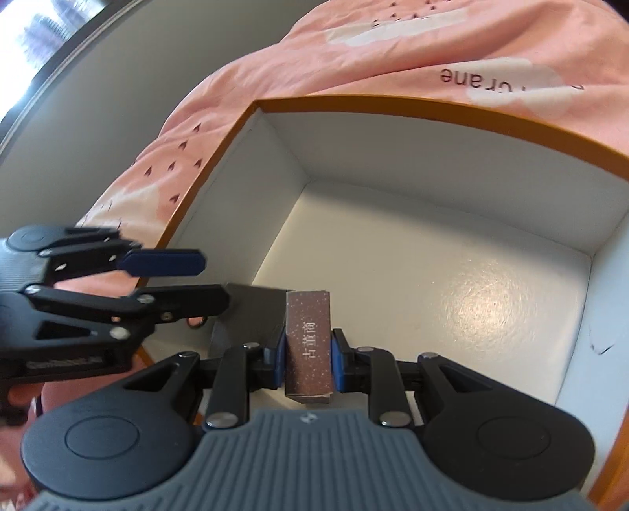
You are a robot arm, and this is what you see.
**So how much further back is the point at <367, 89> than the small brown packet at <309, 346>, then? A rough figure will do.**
0.16 m

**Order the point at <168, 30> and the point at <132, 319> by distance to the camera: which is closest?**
the point at <132, 319>

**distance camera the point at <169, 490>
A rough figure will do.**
0.03 m

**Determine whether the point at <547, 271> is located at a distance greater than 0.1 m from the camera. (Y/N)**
Y

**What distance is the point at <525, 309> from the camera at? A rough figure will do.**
0.17 m

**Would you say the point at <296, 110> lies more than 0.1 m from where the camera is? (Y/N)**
Y

